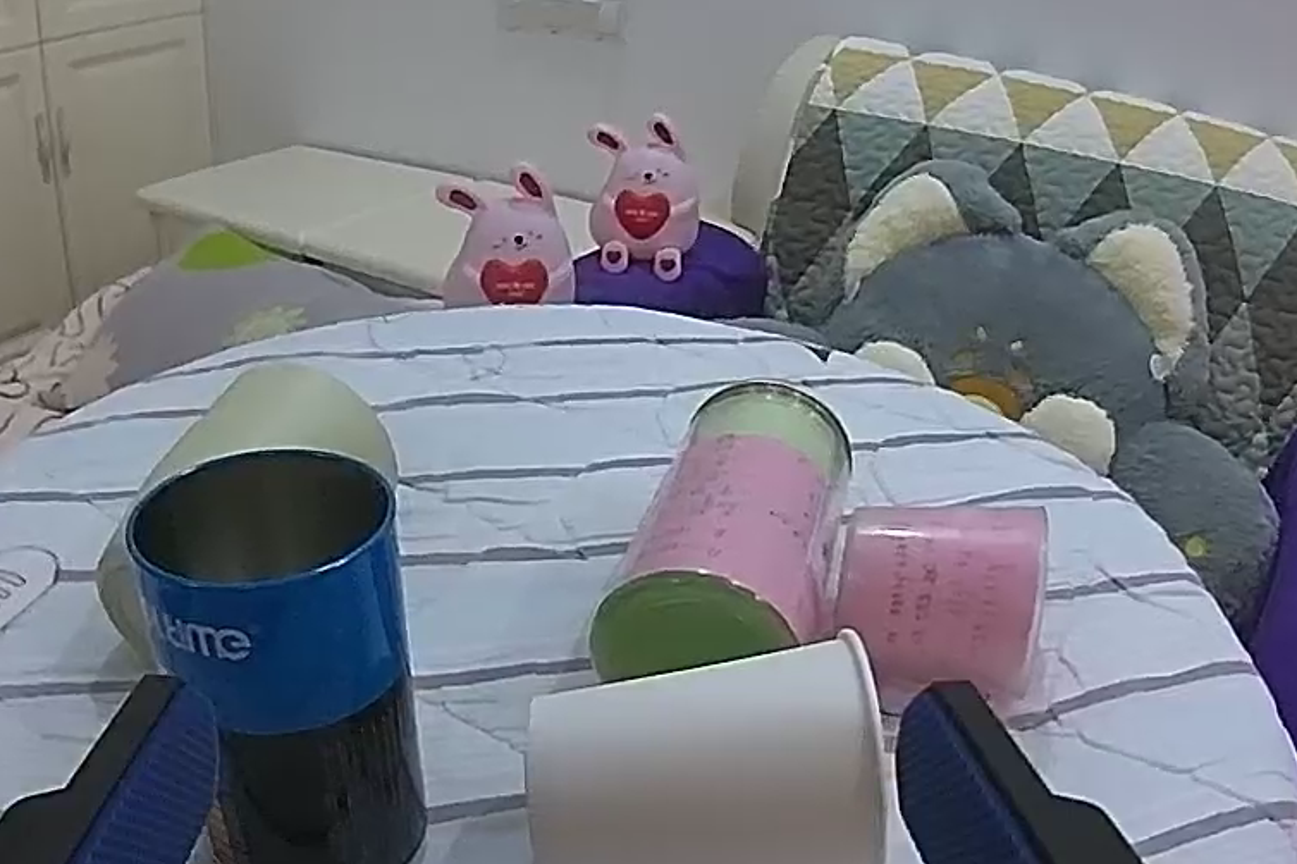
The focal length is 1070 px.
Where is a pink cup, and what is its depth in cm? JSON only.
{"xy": [938, 587], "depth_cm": 32.1}
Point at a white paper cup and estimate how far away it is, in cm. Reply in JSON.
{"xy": [738, 773], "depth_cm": 23.9}
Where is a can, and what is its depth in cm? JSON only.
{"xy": [728, 556], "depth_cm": 30.6}
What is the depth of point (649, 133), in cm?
107.7
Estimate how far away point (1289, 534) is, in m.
0.696
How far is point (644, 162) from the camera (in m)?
1.061
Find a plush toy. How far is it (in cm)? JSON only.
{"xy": [518, 253], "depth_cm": 88.8}
